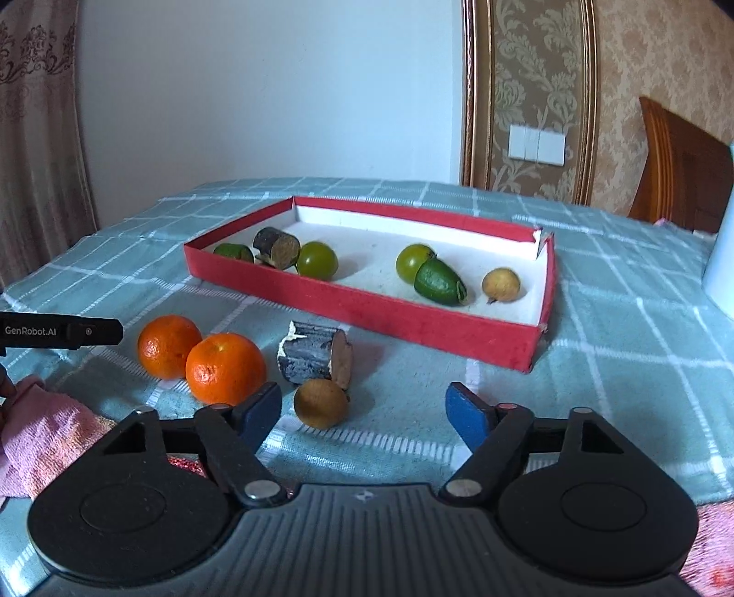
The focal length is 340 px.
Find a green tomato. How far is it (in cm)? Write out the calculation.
Location: (317, 262)
Edge pixels: (299, 255), (337, 266)
Span in the image = √((337 - 299)² + (266 - 255)²) = 40 px
Real span ≈ 3.3 cm
Distance = focal length · real span / span in the image = 340 · 3.3 / 40 = 28.1 cm
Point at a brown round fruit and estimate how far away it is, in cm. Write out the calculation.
Location: (319, 401)
Edge pixels: (293, 404), (347, 404)
Span in the image = 347 - 293 = 54 px
Real span ≈ 2.6 cm
Distance = focal length · real span / span in the image = 340 · 2.6 / 54 = 16.4 cm
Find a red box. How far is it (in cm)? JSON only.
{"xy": [368, 297], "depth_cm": 21.2}
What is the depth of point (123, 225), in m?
0.50
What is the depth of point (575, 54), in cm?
59.7
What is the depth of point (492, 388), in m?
0.18
